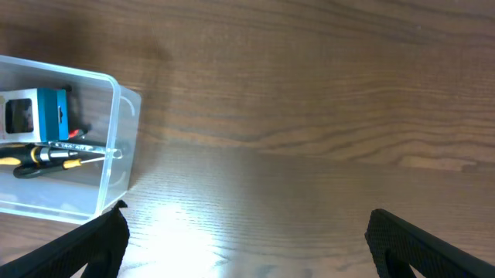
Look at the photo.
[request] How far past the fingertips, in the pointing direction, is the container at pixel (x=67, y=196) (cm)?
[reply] about 25.1 centimeters
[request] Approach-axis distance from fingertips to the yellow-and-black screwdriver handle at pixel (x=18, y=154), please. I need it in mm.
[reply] about 246 millimeters
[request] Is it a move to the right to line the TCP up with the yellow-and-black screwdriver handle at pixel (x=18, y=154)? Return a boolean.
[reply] false
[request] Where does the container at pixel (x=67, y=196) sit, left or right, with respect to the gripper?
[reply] left
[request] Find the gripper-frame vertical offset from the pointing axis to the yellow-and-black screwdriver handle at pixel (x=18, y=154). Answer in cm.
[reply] down by 10.2 centimeters
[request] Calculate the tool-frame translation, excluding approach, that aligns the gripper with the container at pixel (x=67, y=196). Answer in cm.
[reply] left by 28.8 centimeters, down by 18.1 centimeters
